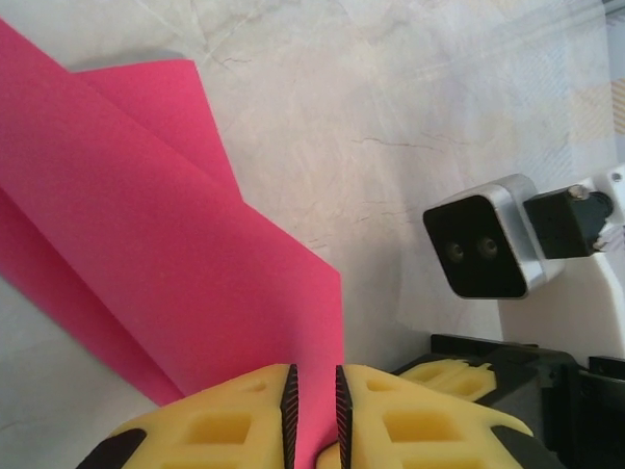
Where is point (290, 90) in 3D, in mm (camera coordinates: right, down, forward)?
(-8, -50, 143)

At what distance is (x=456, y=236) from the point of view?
0.159m

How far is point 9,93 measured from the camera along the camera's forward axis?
0.257ft

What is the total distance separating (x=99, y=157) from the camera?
0.087m

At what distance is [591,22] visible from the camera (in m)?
0.509

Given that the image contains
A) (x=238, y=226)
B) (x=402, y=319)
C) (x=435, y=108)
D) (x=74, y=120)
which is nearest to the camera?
(x=74, y=120)

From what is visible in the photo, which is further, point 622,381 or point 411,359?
point 411,359

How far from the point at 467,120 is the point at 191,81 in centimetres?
18.1

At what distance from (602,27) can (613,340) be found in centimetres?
61.9

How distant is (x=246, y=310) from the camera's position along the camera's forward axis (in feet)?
0.355

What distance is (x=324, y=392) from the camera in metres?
0.127

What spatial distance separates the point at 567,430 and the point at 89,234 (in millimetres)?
146

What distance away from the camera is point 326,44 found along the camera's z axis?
0.516 ft

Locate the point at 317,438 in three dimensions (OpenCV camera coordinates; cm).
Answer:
(0.2, 6.2, 12.4)

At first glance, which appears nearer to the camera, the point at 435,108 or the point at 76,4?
the point at 76,4

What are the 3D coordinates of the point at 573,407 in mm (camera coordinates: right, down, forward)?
(83, 55, 128)

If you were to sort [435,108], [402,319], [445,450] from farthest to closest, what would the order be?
[435,108]
[402,319]
[445,450]

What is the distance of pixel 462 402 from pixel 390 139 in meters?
0.134

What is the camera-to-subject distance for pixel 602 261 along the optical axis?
0.138 m

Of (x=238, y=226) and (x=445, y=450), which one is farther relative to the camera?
(x=238, y=226)

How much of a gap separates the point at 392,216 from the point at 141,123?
0.371 ft

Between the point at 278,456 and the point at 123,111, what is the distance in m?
0.081

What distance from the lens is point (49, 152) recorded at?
8.1cm
